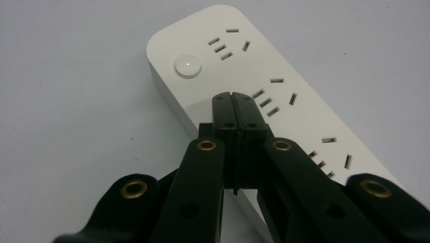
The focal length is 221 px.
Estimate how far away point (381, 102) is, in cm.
16.0
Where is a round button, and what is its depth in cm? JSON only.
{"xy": [188, 65], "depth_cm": 12.3}
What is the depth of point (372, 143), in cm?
14.8
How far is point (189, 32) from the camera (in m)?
0.132
